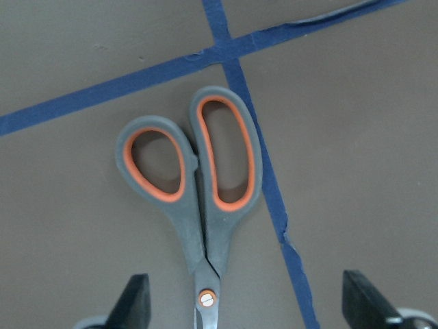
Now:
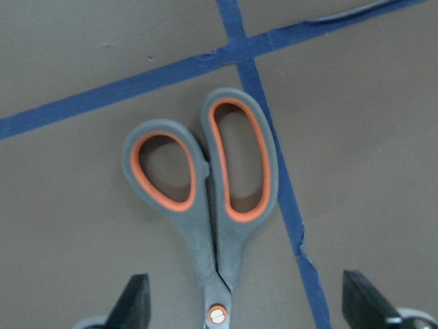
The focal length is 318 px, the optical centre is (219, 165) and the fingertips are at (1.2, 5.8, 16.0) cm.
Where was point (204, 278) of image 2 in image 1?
[194, 265]
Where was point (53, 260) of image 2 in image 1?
[52, 253]
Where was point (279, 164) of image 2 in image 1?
[263, 157]
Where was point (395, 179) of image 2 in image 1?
[373, 171]
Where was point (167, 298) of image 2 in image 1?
[160, 284]
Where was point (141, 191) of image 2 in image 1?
[134, 184]
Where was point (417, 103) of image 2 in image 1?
[391, 99]
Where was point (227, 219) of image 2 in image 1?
[215, 209]
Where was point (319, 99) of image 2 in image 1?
[300, 95]
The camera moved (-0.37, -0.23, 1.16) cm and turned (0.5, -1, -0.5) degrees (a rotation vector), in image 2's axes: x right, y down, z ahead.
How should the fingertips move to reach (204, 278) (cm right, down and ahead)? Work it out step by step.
In image 1: (194, 265)
Lens distortion: small, but the parallax is too slight for a reliable depth
Depth ≈ 17.7 cm
Right of the camera = (x - centre x) · depth / focal length = (204 - 219) · 17.7 / 318 = -0.8 cm
Down from the camera = (y - centre y) · depth / focal length = (278 - 165) · 17.7 / 318 = 6.3 cm
Offset = (right, down, depth) - fingertips = (-0.8, 6.3, 17.7) - (1.2, 5.8, 16.0) = (-2.0, 0.5, 1.7) cm
Is that point where the fingertips would close? no
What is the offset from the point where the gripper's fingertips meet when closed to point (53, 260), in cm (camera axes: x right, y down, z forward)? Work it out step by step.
In image 1: (52, 253)
Lens distortion: small
Corrected for the turn = (52, 253) rotated by (-0.5, 1, 0.5) degrees = (58, 254)
Disparity in y = 254 - 260 = -6 px, too small to triangulate
Depth ≈ 17.5 cm
Right of the camera = (x - centre x) · depth / focal length = (53 - 219) · 17.5 / 318 = -9.1 cm
Down from the camera = (y - centre y) · depth / focal length = (260 - 165) · 17.5 / 318 = 5.2 cm
Offset = (right, down, depth) - fingertips = (-9.1, 5.2, 17.5) - (1.2, 5.8, 16.0) = (-10.3, -0.6, 1.5) cm
Is that point where the fingertips would close? no
